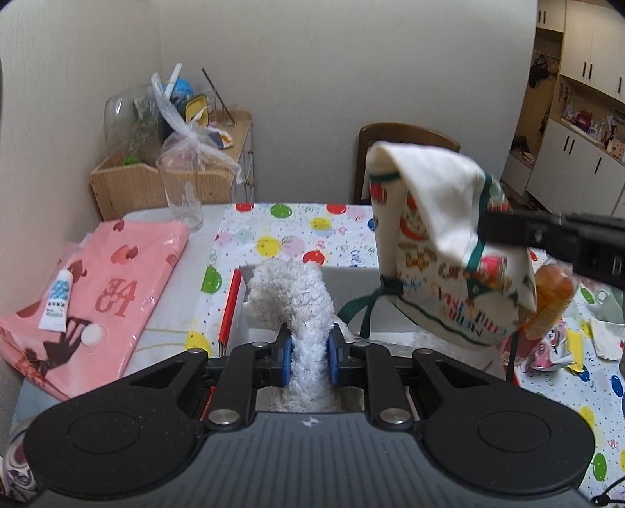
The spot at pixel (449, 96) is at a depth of 995 mm.
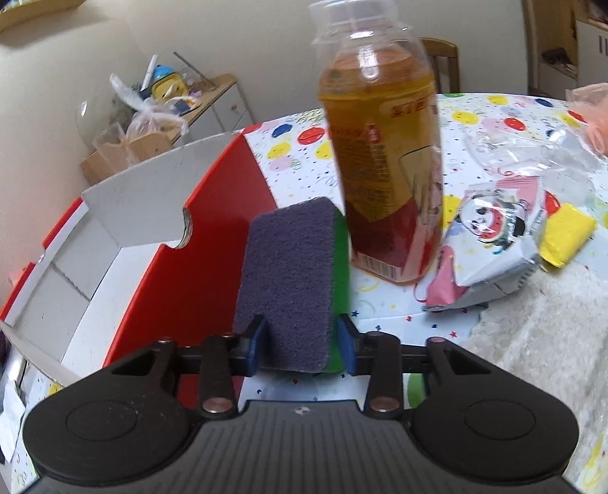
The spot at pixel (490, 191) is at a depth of 178 mm.
